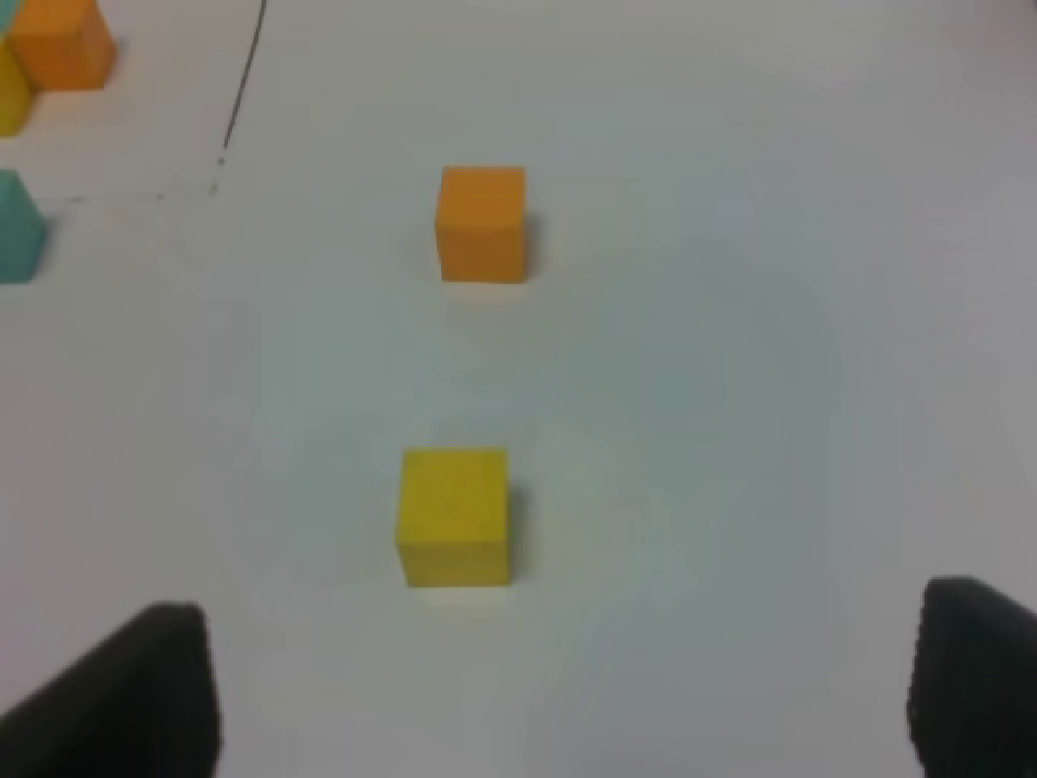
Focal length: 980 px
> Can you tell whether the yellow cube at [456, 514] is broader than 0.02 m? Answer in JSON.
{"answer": true}
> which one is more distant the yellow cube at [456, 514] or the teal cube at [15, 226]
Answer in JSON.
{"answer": "teal cube"}
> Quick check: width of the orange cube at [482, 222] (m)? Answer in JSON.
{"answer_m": 0.040}
